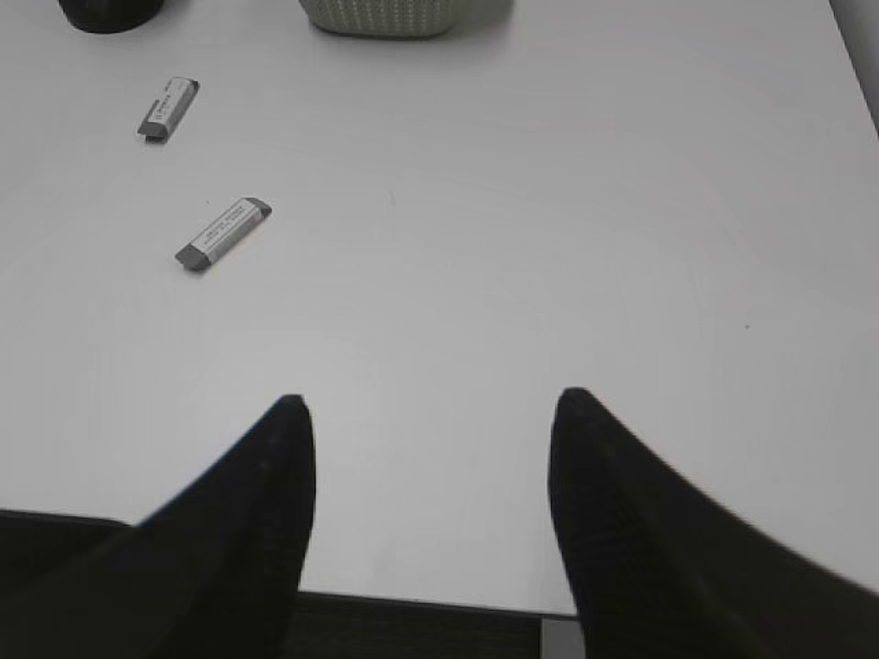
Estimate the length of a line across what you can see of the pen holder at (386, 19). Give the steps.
True size ≈ 10.8 cm
Opposite edges: (311, 19), (456, 19)
Apparent size = 456 − 311 = 145 px
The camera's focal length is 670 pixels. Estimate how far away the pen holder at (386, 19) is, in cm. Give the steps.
Distance = focal length × true size / apparent size = 670 × 10.8 / 145 = 49.9 cm
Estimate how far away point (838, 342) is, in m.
0.376
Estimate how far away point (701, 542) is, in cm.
7.4
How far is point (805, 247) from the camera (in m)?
0.410
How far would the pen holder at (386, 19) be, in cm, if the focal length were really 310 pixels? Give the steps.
Distance = focal length × true size / apparent size = 310 × 10.8 / 145 = 23.1 cm
